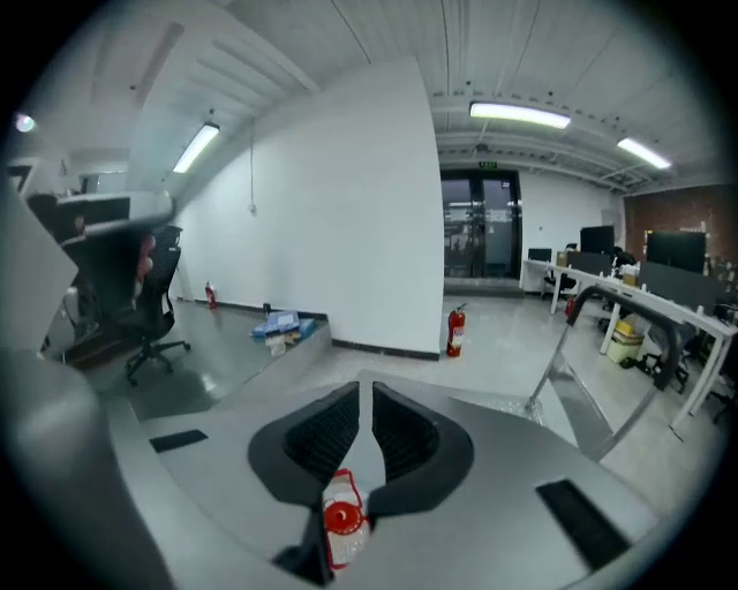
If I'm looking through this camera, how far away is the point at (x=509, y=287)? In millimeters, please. approx. 2924 mm
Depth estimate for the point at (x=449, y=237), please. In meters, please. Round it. approx. 3.25 m
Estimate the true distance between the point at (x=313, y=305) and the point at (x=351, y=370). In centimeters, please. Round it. approx. 72 cm
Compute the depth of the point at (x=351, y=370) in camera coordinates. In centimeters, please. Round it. approx. 136 cm
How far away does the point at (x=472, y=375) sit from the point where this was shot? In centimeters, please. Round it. approx. 116 cm
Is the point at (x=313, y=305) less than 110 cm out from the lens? no
